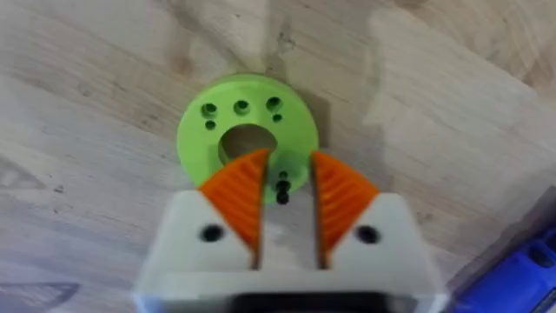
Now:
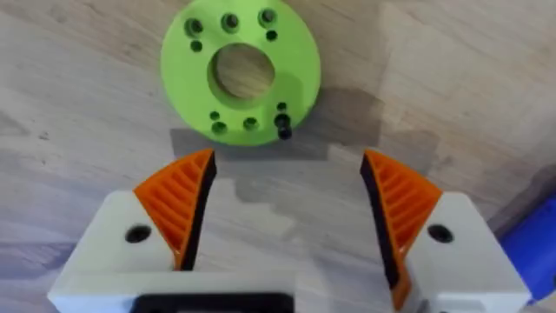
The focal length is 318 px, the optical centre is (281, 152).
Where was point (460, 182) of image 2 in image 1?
[439, 235]
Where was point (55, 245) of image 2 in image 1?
[57, 285]
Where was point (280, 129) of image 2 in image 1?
[278, 194]
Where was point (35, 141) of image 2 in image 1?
[50, 193]
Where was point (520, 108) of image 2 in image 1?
[491, 175]
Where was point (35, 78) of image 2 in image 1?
[56, 140]
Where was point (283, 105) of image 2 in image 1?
[284, 173]
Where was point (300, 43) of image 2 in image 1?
[302, 125]
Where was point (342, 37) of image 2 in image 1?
[338, 115]
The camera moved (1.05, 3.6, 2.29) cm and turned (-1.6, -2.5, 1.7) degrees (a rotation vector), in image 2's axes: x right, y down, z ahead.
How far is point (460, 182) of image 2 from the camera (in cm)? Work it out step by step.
Same point in image 1: (439, 235)
Lens distortion: small
Without the rotation = (439, 235) rotated by (1.6, 2.5, -1.7) degrees = (458, 222)
Shift in y = 222 - 182 = 40 px
Pixels from centre = 222 - 152 = 70 px
Depth = (focal length * move down - pixels from centre * move ahead) / shift = (318 * 3.6 - 70 * 2.29) / 40 = (1144.8 - 160.3) / 40 = 984.5 / 40 = 24.6 cm
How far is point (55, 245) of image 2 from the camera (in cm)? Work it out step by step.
Same point in image 1: (57, 285)
Lens distortion: small
Without the rotation = (57, 285) rotated by (1.6, 2.5, -1.7) degrees = (83, 277)
Shift in y = 277 - 245 = 32 px
Pixels from centre = 277 - 152 = 125 px
Depth = (focal length * move down - pixels from centre * move ahead) / shift = (318 * 3.6 - 125 * 2.29) / 32 = (1144.8 - 286.25) / 32 = 858.55 / 32 = 26.8 cm
